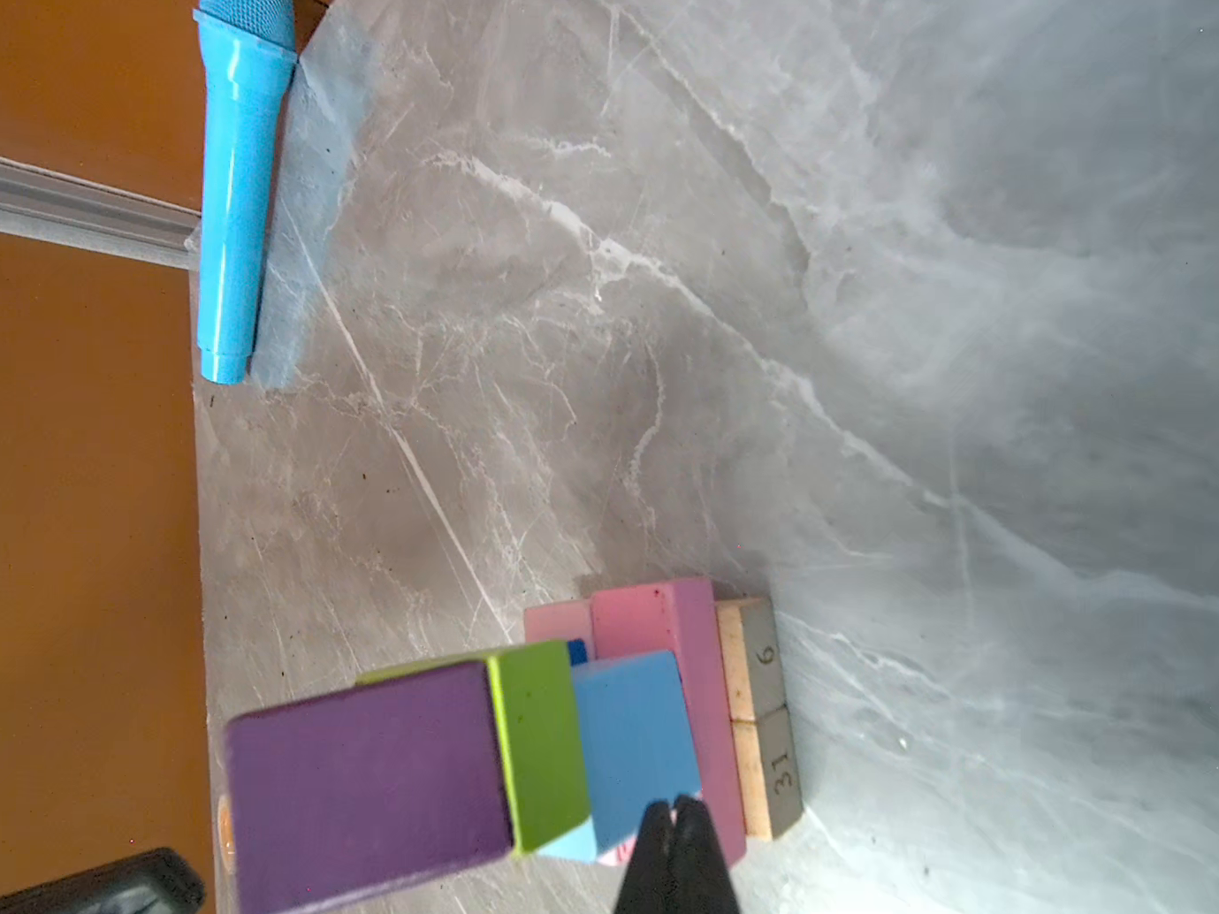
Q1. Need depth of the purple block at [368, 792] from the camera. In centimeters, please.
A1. Maybe 9.4 cm.

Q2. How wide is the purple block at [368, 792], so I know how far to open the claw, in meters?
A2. Somewhere near 0.041 m.

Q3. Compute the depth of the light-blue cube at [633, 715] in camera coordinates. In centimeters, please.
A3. I'd say 11.8 cm.

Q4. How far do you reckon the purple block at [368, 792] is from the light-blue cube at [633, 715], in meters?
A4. Close to 0.047 m.

